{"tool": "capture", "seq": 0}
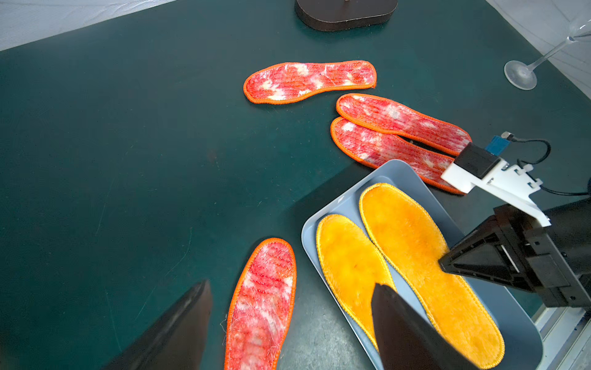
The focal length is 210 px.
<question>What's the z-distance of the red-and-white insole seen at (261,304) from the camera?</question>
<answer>Looking through the camera, the red-and-white insole seen at (261,304) is about 0.248 m away.</answer>
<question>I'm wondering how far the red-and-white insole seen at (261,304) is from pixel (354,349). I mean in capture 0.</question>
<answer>Between pixel (354,349) and the red-and-white insole seen at (261,304), the distance is 0.124 m.</answer>
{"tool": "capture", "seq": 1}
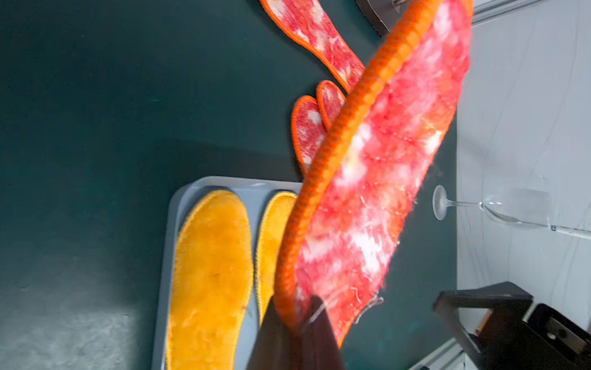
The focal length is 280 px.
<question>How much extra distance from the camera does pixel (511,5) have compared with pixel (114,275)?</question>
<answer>Subtracting the depth of pixel (114,275) from that of pixel (511,5) gives 0.411 m.</answer>
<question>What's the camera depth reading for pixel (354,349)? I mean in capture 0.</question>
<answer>The camera is separated from pixel (354,349) by 0.251 m.</answer>
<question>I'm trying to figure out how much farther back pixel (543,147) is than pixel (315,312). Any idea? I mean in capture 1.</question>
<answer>The depth gap between pixel (315,312) and the farther pixel (543,147) is 0.511 m.</answer>
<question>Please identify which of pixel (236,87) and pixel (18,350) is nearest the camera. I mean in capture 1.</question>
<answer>Between pixel (236,87) and pixel (18,350), the one closer to the camera is pixel (18,350).</answer>
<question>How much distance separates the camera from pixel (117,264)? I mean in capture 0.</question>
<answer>Pixel (117,264) sits 0.250 m from the camera.</answer>
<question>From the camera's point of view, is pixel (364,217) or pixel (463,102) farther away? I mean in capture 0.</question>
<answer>Comparing pixel (463,102) with pixel (364,217), the object at greater depth is pixel (463,102).</answer>
